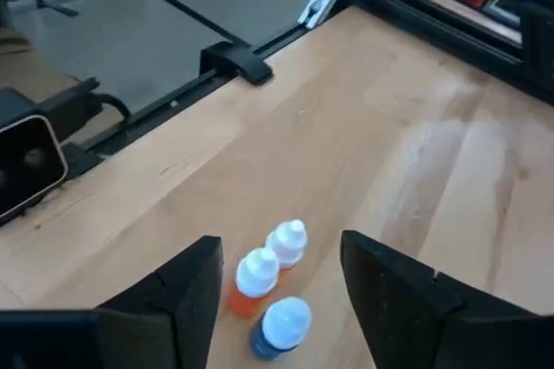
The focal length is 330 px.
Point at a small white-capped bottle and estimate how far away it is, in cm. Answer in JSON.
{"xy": [286, 240], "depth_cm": 14.2}
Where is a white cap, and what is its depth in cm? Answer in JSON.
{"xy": [286, 319], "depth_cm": 12.3}
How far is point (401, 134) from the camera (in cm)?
27.6
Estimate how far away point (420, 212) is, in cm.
22.7
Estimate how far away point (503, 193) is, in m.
0.258
